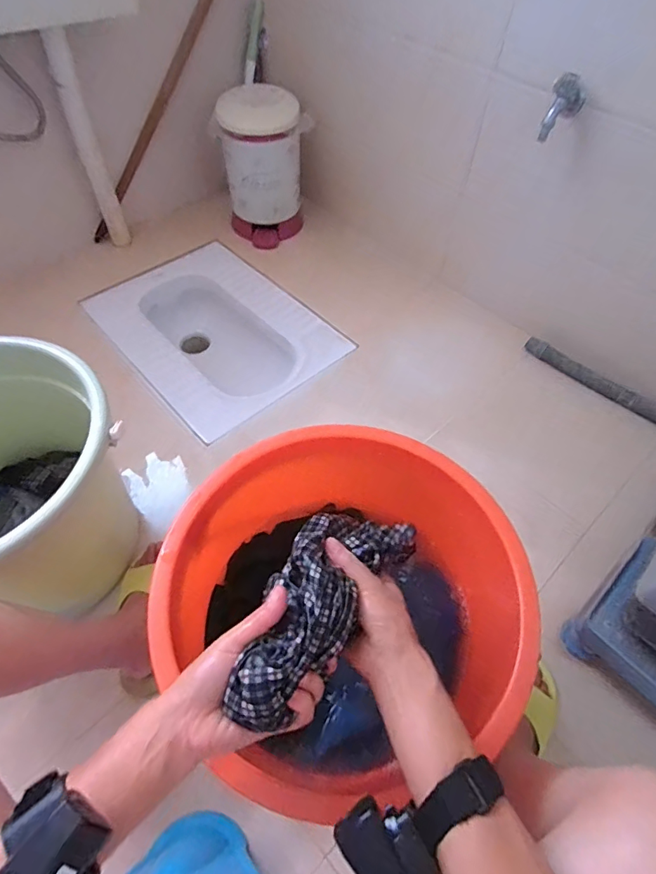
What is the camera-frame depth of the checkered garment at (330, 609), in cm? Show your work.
Edge pixels: (372, 521), (232, 722)
Physical size parallel to the image plane ≈ 18.8 cm
Apparent size = sqrt((372 - 232)^2 + (722 - 521)^2) = 245 px
Focal length ≈ 470 px
Depth = focal length * physical size / apparent size = 470 * 18.8 / 245 = 36.1 cm
